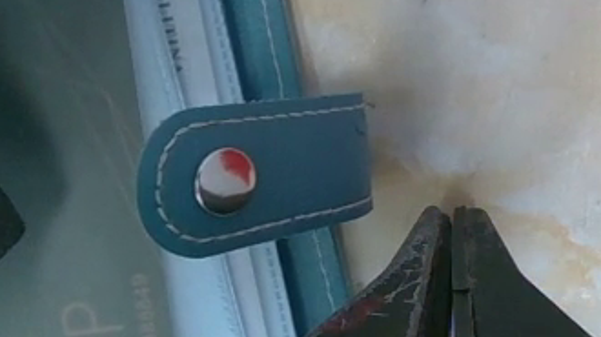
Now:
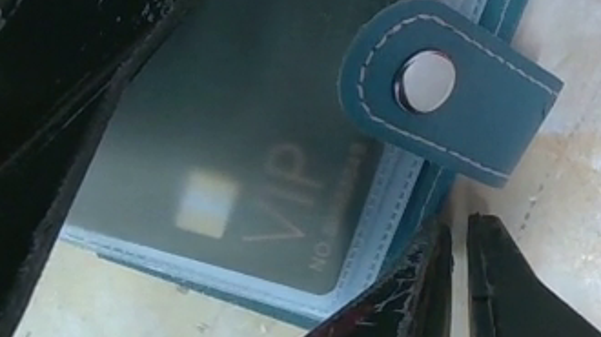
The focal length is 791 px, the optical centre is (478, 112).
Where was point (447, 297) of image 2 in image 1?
on the gripper
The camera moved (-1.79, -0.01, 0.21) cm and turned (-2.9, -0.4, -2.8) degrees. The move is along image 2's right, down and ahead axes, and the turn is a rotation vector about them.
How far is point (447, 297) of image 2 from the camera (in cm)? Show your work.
Match in image 1: it moves with the camera, so can't triangulate
Depth: about 9.8 cm
